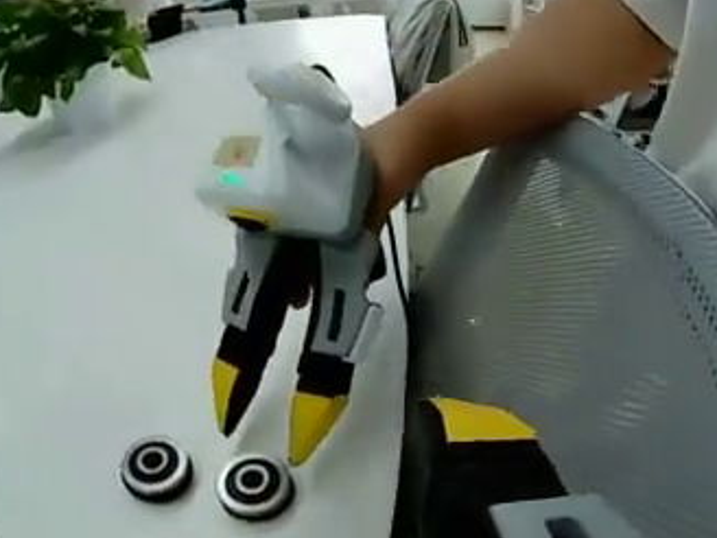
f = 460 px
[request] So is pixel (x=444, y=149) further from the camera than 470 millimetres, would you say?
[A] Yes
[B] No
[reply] [B] No
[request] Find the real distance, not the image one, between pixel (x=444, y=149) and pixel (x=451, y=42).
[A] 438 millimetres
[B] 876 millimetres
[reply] [B] 876 millimetres
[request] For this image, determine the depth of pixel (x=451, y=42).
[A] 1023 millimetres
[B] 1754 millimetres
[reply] [A] 1023 millimetres
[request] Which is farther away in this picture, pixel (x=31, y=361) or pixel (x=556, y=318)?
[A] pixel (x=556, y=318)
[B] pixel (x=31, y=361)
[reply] [B] pixel (x=31, y=361)
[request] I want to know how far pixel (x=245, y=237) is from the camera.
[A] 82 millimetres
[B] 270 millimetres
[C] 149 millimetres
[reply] [B] 270 millimetres
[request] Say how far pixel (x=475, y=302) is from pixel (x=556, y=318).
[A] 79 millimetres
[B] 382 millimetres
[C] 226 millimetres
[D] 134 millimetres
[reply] [A] 79 millimetres
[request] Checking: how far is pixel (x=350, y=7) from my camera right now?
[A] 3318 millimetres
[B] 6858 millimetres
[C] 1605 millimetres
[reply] [A] 3318 millimetres
